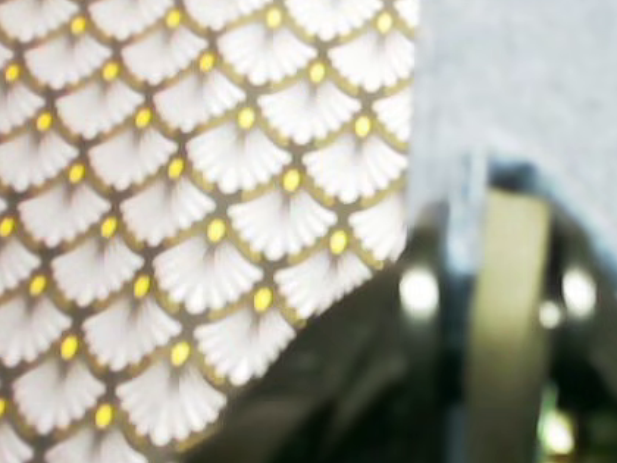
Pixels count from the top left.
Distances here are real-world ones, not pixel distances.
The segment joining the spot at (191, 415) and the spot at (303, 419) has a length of 16.6 centimetres.
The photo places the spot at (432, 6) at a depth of 27.5 centimetres.
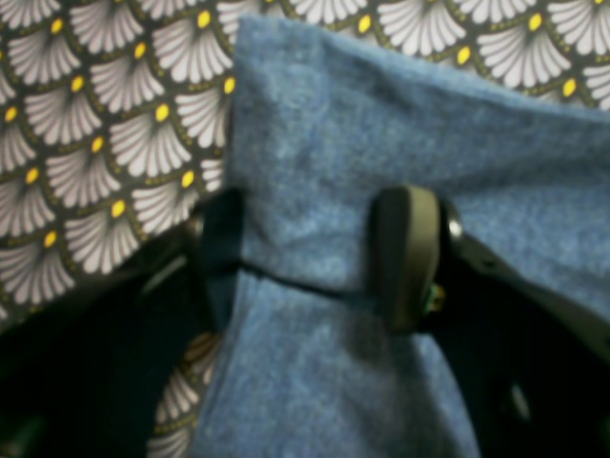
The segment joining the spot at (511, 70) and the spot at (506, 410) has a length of 11.6 centimetres.
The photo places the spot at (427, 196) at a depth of 9.0 centimetres.
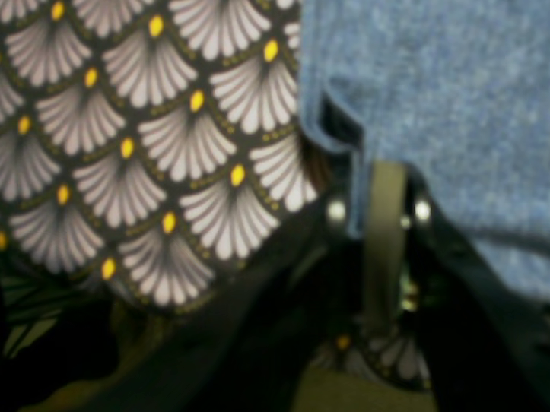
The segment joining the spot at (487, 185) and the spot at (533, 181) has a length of 1.2 centimetres.
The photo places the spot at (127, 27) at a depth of 14.9 centimetres.
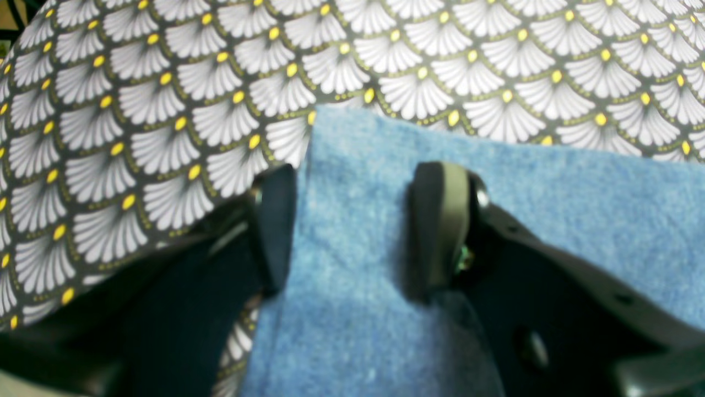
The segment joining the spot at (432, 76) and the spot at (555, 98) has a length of 5.6 centimetres.
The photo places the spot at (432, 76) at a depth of 14.0 centimetres.
